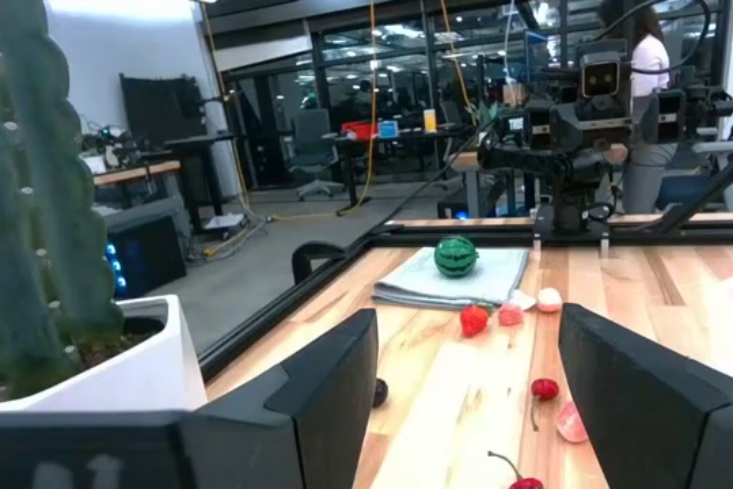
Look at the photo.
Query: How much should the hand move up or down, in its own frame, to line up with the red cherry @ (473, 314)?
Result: down by 0.185 m
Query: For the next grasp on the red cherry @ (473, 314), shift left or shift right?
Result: right
